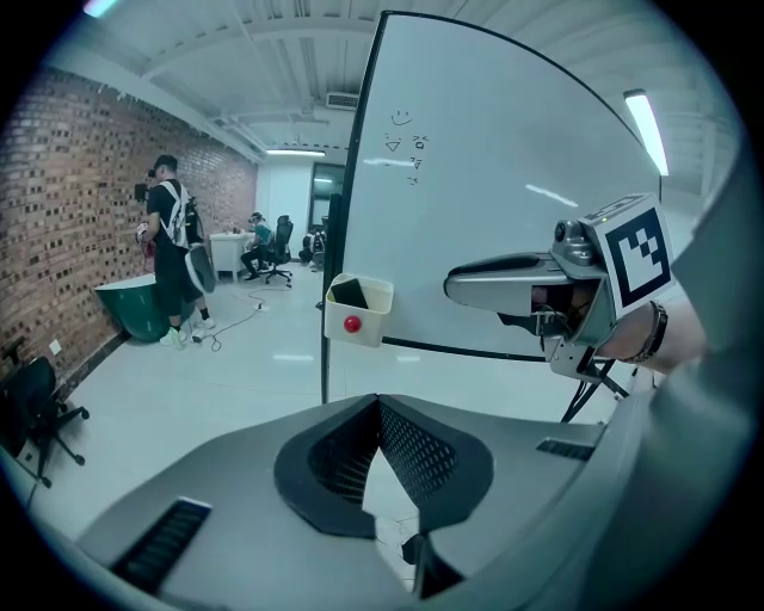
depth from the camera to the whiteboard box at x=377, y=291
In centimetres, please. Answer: ~39.0 centimetres
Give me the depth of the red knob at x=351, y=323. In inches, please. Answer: ~12.0 inches
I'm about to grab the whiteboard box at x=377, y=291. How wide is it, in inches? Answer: ~4.4 inches
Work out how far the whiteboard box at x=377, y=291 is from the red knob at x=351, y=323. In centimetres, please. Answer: ~11.3 centimetres
